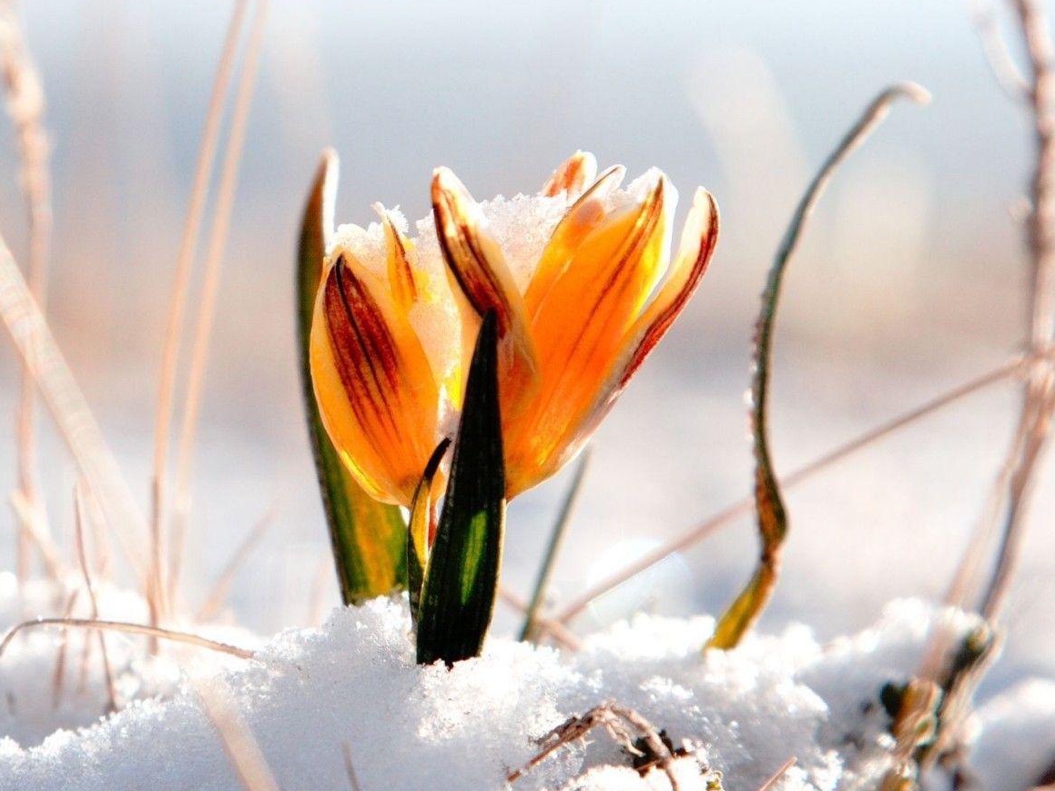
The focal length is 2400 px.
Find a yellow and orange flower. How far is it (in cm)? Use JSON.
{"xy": [542, 309], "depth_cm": 23.0}
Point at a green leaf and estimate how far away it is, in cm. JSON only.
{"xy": [763, 354], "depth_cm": 25.4}
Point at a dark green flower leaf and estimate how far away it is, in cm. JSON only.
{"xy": [466, 522], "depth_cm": 22.7}
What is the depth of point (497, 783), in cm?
22.4
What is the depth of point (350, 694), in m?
0.23
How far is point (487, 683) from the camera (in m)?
0.23
